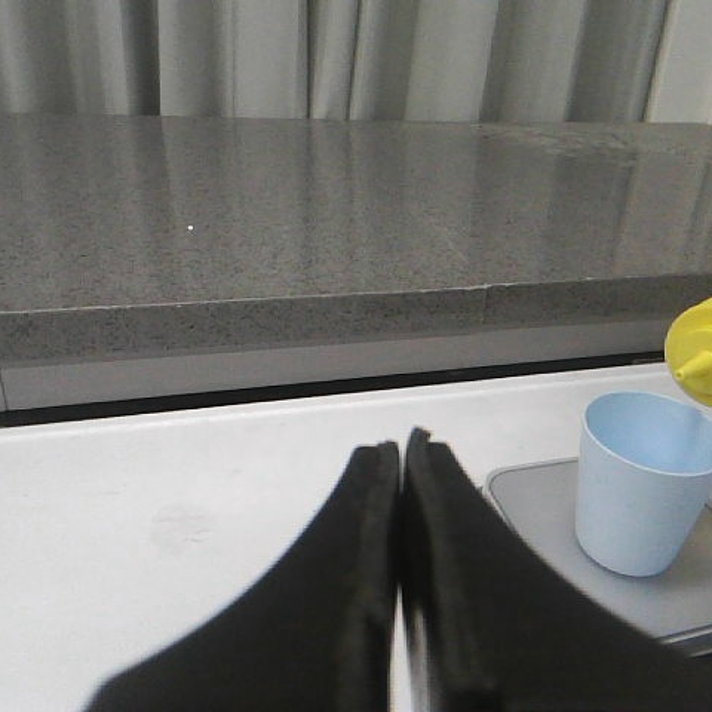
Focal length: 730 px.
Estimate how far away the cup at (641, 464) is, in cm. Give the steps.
Physical span ≈ 10.0 cm
Endpoints: (594, 559), (674, 399)
Span in the image = √((674 − 594)² + (559 − 399)²) = 179 px
Distance = focal length × physical span ÷ span in the image = 730 × 10.0 ÷ 179 = 40.8 cm
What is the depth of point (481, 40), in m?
1.140
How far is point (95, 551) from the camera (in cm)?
44.0
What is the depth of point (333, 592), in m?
0.073
